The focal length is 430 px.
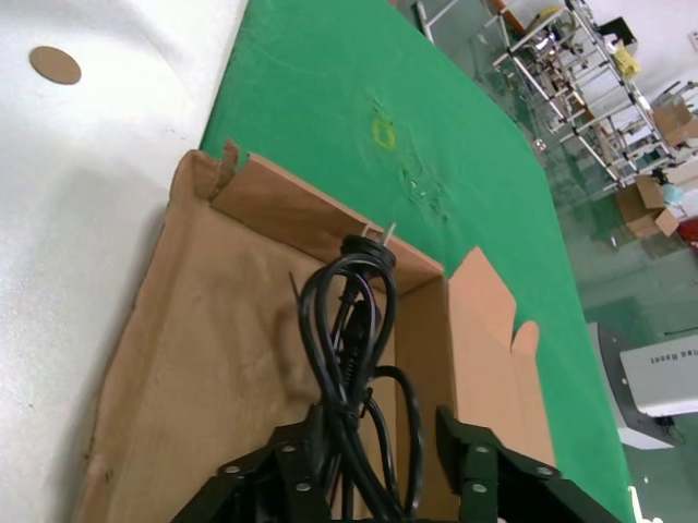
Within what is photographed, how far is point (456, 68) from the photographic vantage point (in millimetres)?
715

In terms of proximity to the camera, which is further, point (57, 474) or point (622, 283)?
point (622, 283)

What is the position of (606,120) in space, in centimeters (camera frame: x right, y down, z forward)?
(283.0, -159.3, 468.5)

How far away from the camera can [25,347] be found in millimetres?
189

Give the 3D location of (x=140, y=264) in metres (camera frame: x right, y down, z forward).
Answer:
(-0.118, 0.000, 0.238)

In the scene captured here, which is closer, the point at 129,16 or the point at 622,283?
the point at 129,16

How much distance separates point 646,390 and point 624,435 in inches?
9.34

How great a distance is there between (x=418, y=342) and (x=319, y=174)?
16.3cm

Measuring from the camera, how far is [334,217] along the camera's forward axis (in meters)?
0.283

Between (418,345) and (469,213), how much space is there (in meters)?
0.257

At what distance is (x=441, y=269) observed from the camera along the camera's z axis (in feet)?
1.092

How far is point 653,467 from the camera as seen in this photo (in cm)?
254.8

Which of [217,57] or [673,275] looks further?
[673,275]

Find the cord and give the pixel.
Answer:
(349,326)

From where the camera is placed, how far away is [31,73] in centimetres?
24.2

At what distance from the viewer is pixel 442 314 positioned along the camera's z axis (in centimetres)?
32.2

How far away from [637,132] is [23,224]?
18.919ft

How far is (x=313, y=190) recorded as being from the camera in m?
0.267
